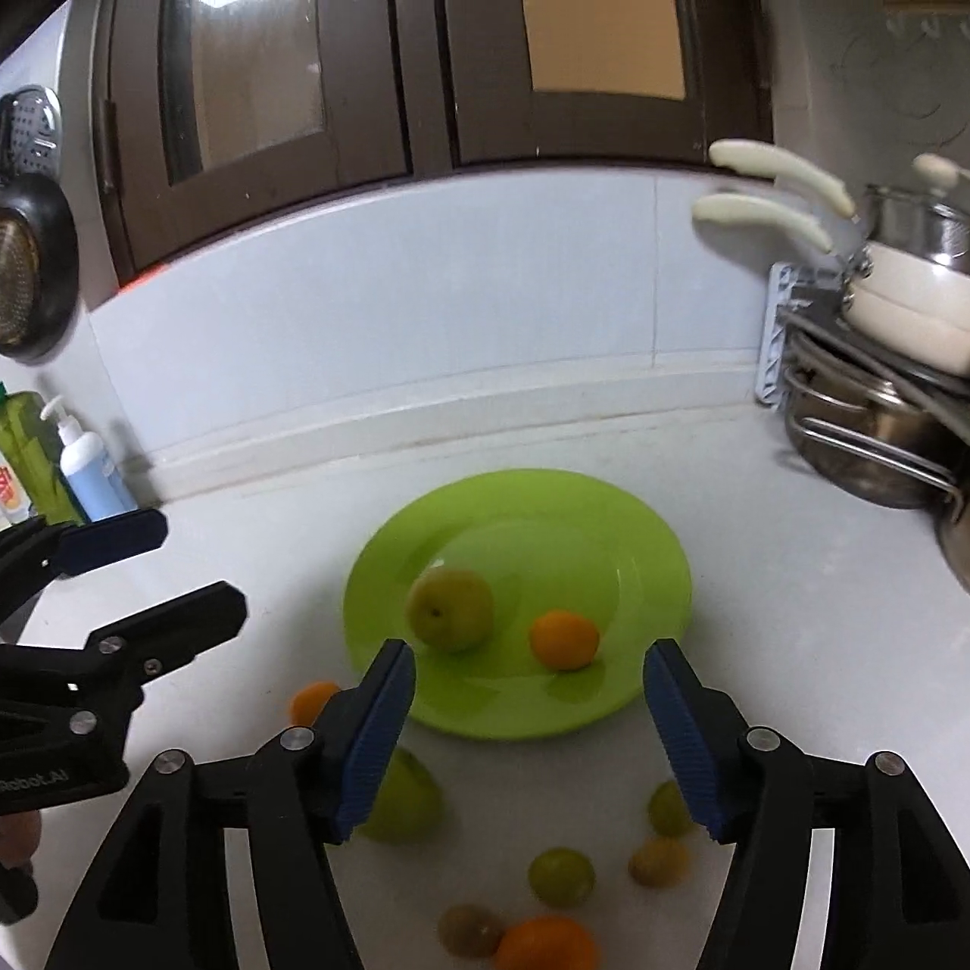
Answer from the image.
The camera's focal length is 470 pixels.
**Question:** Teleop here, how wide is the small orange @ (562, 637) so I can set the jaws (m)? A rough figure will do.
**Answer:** Around 0.04 metres

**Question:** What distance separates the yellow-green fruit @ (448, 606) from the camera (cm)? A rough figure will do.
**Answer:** Around 24 centimetres

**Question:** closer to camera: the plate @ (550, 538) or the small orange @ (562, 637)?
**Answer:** The small orange

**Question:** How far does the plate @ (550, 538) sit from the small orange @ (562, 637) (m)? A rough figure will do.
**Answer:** Around 0.11 metres

